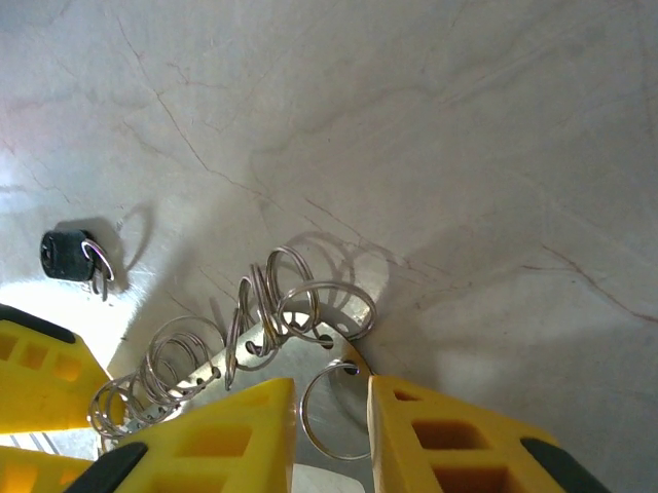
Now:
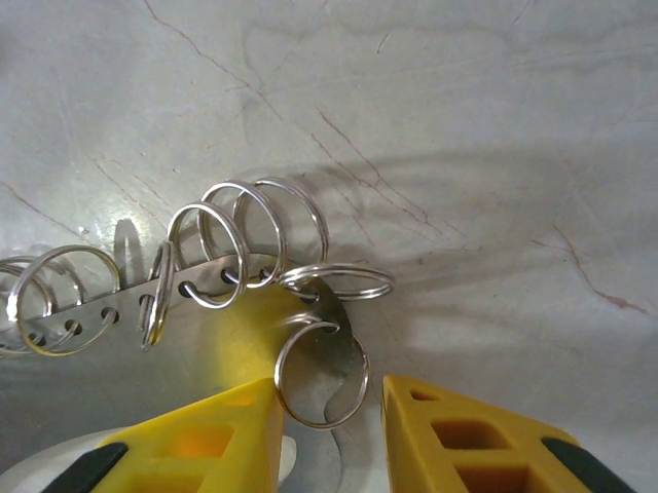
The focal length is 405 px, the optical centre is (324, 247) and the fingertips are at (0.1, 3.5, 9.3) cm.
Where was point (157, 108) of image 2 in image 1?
[219, 226]
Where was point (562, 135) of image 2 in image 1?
[510, 151]
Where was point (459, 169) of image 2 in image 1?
[421, 213]
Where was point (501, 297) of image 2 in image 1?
[513, 333]
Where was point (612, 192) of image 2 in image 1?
[599, 192]
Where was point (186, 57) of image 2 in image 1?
[226, 187]
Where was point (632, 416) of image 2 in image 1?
out of view
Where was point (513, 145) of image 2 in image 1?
[463, 177]
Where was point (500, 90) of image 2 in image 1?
[432, 133]
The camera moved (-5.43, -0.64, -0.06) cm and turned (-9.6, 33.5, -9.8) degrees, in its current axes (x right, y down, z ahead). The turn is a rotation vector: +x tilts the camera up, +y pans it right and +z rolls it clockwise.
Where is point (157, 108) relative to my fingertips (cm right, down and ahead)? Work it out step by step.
Match in image 1: (219, 226)
Lens distortion: small
Corrected for the turn = (219, 226) rotated by (9.6, -33.5, 9.8) degrees = (-120, 75)
Shift in x = -120 − 157 = -277 px
Pixels from centre = -120 − 324 = -444 px
Depth = (focal length × move right − pixels from centre × move ahead) / shift = (405 × (-5.43) − (-444) × (-0.06)) / (-277) = (-2199.15 − 26.64) / (-277) = -2225.79 / (-277) = 8.0 cm
Right of the camera = (x − centre x) × depth / focal length = (157 − 324) × 8.0 / 405 = -3.3 cm
Down from the camera = (y − centre y) × depth / focal length = (108 − 247) × 8.0 / 405 = -2.7 cm
From the fingertips = (right, down, depth) − fingertips = (-3.3, -2.7, 8.0) − (0.1, 3.5, 9.3) = (-3.4, -6.2, -1.3) cm
Between the fingers? no
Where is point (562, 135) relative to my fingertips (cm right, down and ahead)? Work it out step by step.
Match in image 1: (510, 151)
Lens distortion: small
Corrected for the turn = (510, 151) rotated by (9.6, -33.5, 9.8) degrees = (283, 99)
Shift in x = 283 − 562 = -279 px
Pixels from centre = 283 − 324 = -41 px
Depth = (focal length × move right − pixels from centre × move ahead) / shift = (405 × (-5.43) − (-41) × (-0.06)) / (-279) = (-2199.15 − 2.46) / (-279) = -2201.61 / (-279) = 7.9 cm
Right of the camera = (x − centre x) × depth / focal length = (562 − 324) × 7.9 / 405 = 4.6 cm
Down from the camera = (y − centre y) × depth / focal length = (135 − 247) × 7.9 / 405 = -2.2 cm
From the fingertips = (right, down, depth) − fingertips = (4.6, -2.2, 7.9) − (0.1, 3.5, 9.3) = (4.5, -5.7, -1.4) cm
Between the fingers? no
